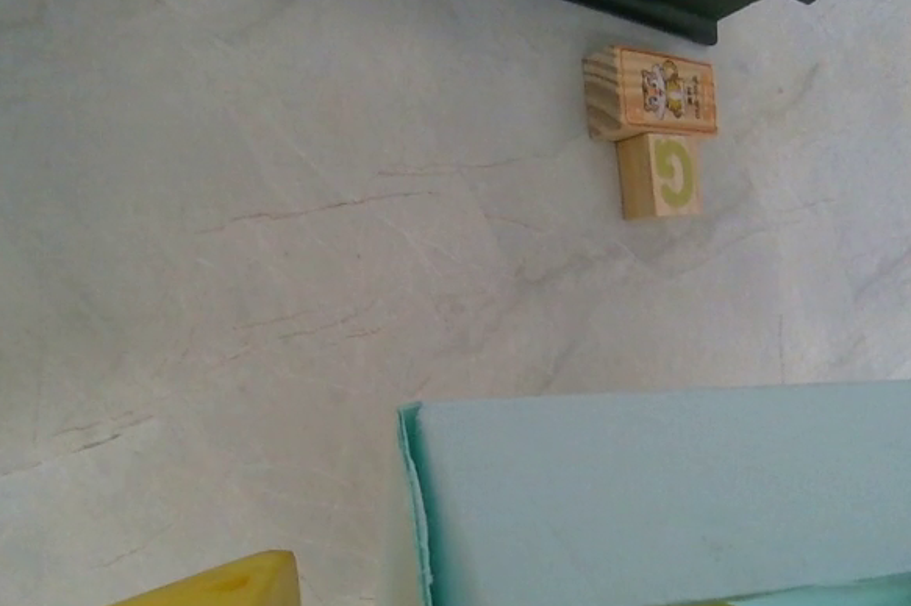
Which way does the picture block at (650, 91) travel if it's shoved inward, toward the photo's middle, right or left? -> left
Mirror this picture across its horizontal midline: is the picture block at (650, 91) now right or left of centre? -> right
